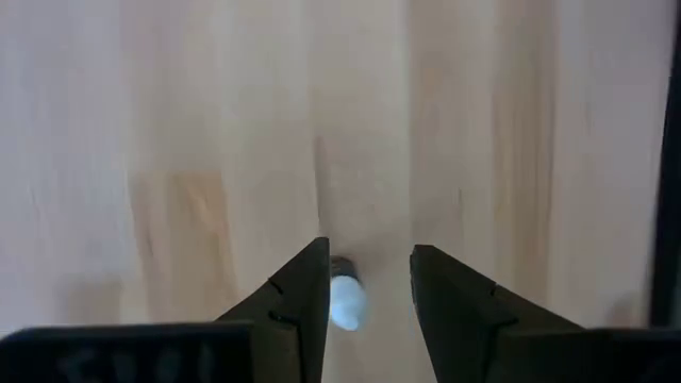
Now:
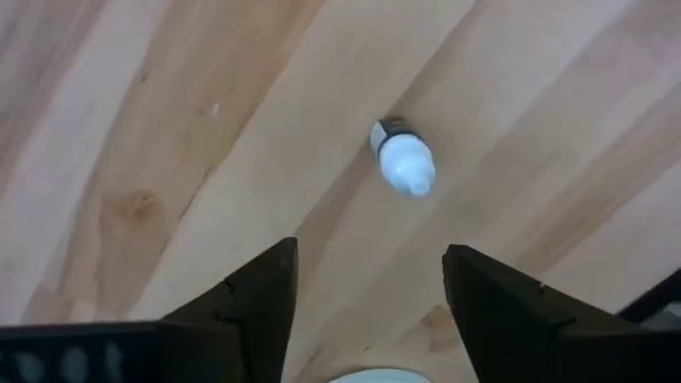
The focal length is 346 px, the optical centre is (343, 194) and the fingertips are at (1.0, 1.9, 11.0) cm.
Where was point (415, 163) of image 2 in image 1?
[340, 305]
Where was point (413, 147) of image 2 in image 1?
[340, 288]
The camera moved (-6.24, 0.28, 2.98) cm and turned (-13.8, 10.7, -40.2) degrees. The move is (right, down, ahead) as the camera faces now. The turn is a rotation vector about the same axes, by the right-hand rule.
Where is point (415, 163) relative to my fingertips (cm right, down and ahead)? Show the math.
In image 1: (340, 305)
Lens distortion: small
Corrected for the turn = (340, 305) rotated by (13.8, -10.7, 40.2) degrees = (238, 177)
Disparity in x = 238 - 415 = -177 px
Pixels from centre = 238 - 343 = -105 px
Depth = (focal length * move right - pixels from centre * move ahead) / disparity = (346 * (-6.24) - (-105) * 2.98) / (-177) = (-2159.04 - (-312.9)) / (-177) = -1846.14 / (-177) = 10.4 cm
Right of the camera = (x - centre x) * depth / focal length = (415 - 343) * 10.4 / 346 = 2.2 cm
Down from the camera = (y - centre y) * depth / focal length = (163 - 194) * 10.4 / 346 = -0.9 cm
Offset = (right, down, depth) - fingertips = (2.2, -0.9, 10.4) - (1.0, 1.9, 11.0) = (1.2, -2.8, -0.6) cm
Would the fingertips close on that exact spot? no
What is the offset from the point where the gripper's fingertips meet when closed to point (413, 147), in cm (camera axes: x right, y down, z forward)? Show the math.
In image 1: (340, 288)
Lens distortion: small
Corrected for the turn = (340, 288) rotated by (13.8, -10.7, 40.2) degrees = (248, 164)
Disparity in x = 248 - 413 = -165 px
Pixels from centre = 248 - 343 = -95 px
Depth = (focal length * move right - pixels from centre * move ahead) / disparity = (346 * (-6.24) - (-95) * 2.98) / (-165) = (-2159.04 - (-283.1)) / (-165) = -1875.94 / (-165) = 11.4 cm
Right of the camera = (x - centre x) * depth / focal length = (413 - 343) * 11.4 / 346 = 2.3 cm
Down from the camera = (y - centre y) * depth / focal length = (147 - 194) * 11.4 / 346 = -1.5 cm
Offset = (right, down, depth) - fingertips = (2.3, -1.5, 11.4) - (1.0, 1.9, 11.0) = (1.3, -3.4, 0.4) cm
Would the fingertips close on that exact spot? no
